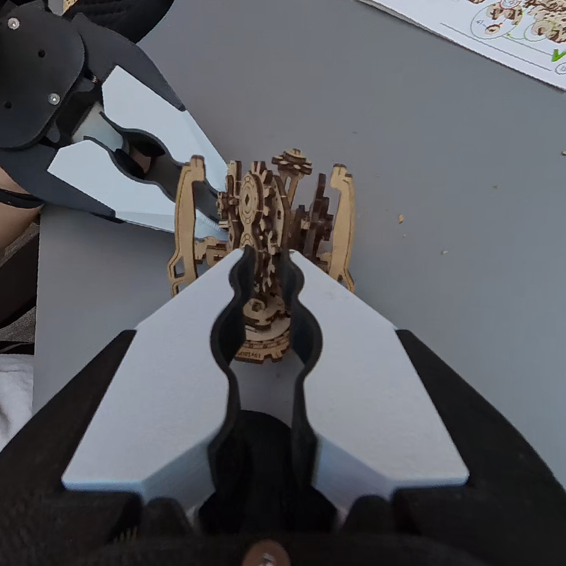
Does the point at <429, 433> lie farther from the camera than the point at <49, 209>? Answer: No.
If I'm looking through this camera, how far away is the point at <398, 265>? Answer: I'd say 0.189 metres.
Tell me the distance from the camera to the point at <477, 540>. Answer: Approximately 0.057 metres.
